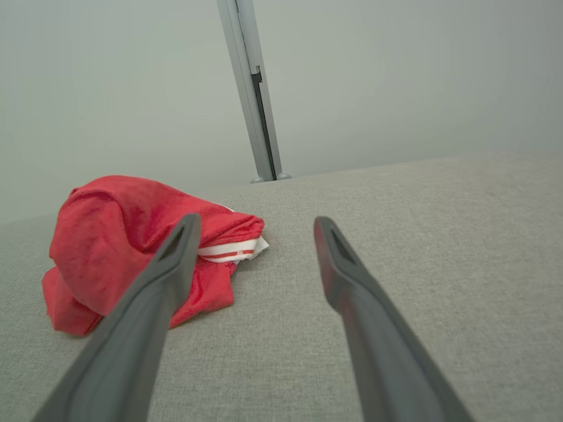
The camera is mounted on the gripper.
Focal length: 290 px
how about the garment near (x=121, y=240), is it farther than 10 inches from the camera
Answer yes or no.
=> No.
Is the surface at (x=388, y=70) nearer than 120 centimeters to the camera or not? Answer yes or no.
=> Yes.
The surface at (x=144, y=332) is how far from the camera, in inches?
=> About 2.4 inches.
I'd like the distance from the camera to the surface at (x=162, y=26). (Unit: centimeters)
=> About 56.1 centimeters.
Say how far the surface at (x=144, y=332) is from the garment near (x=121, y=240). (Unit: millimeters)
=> About 147 millimeters.
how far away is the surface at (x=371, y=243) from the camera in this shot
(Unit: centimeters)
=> About 26.8 centimeters.
